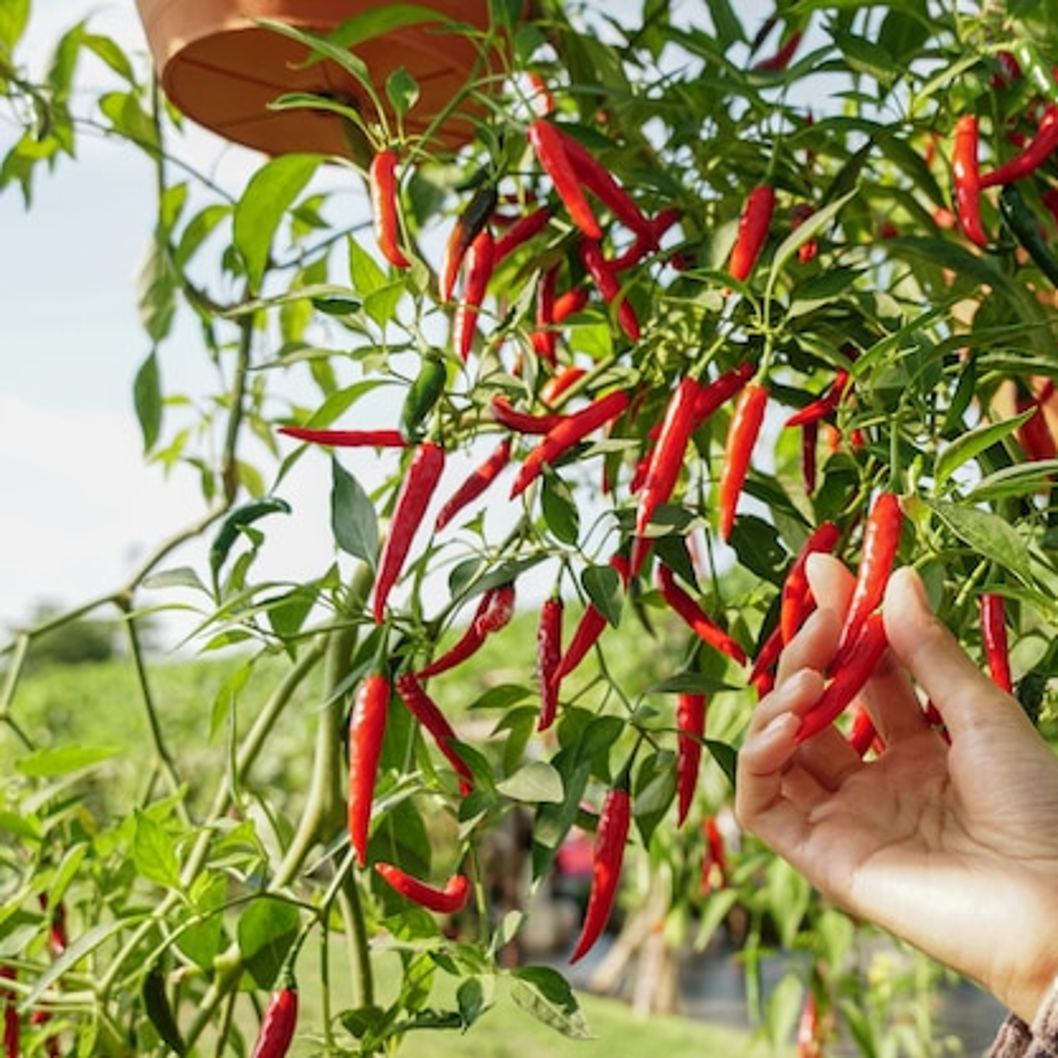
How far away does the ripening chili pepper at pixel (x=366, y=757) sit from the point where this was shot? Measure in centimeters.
About 97 cm from the camera.
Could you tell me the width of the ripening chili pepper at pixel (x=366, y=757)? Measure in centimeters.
Looks like 1 cm.
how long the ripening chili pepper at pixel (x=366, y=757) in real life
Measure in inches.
Maybe 3 in.
